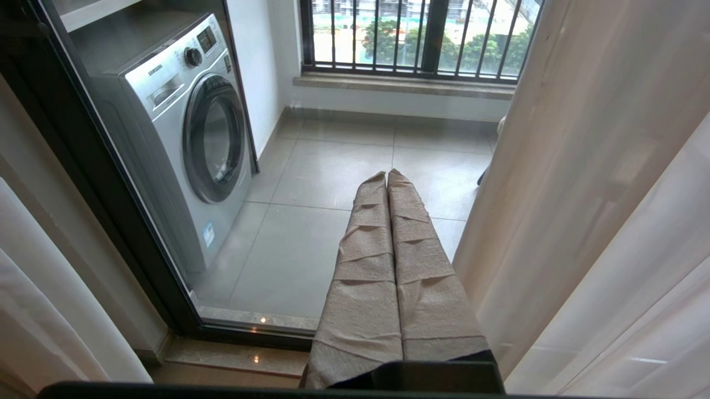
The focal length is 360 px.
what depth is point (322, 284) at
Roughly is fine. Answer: About 108 cm.
